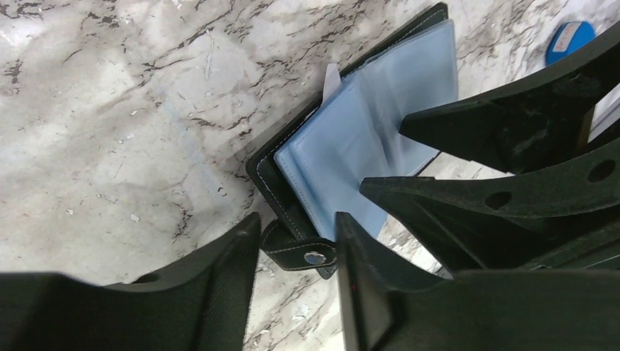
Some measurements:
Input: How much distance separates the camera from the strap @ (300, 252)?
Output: 5.8 inches.
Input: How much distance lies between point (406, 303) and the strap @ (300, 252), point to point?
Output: 4.2 inches.
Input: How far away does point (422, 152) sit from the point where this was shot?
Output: 9.1 inches.
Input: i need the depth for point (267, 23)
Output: 5.7 inches.
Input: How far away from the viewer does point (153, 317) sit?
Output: 1.9 inches.
